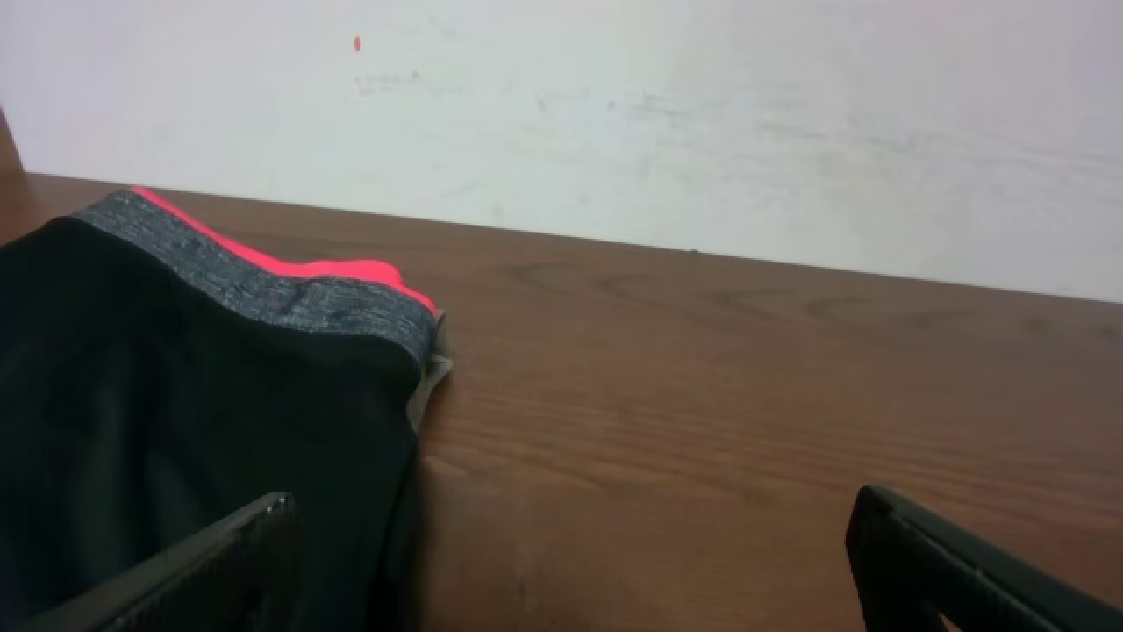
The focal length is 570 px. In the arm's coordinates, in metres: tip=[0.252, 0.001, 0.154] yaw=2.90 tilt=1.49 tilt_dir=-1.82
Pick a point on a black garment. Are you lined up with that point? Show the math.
Black garment: at (193, 404)
Where the gripper would land if it went straight down: below the picture
Error right in the picture ≈ -0.128 m
Error up in the picture ≈ 0.098 m
Picture right, in the arm's axes = (cos(yaw), sin(yaw)) = (cos(2.90), sin(2.90)) = (-0.971, 0.239)
Picture up, in the arm's axes = (-sin(yaw), cos(yaw)) = (-0.239, -0.971)
Move = error right × picture right + error up × picture up = -0.128 × (-0.971, 0.239) + 0.098 × (-0.239, -0.971) = (0.101, -0.126) m
New position = tip + move = (0.252, 0.001) + (0.101, -0.126) = (0.353, -0.125) m
Length of the move = √(0.101² + (-0.126)²) = 0.161 m
Lined up (within 0.02 m)? 0.161 ≥ 0.02, so no
